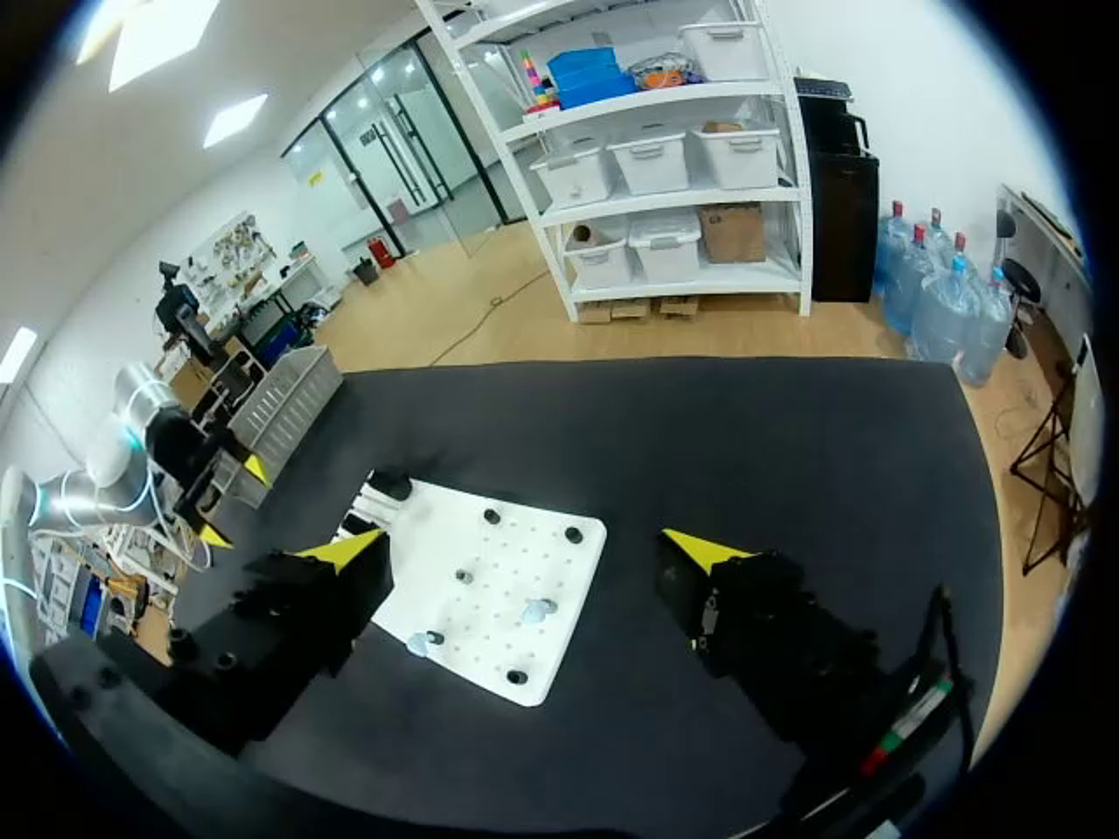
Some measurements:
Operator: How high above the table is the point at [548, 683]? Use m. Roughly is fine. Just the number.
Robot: 0.00
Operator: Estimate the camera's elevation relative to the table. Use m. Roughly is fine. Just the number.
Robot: 0.27
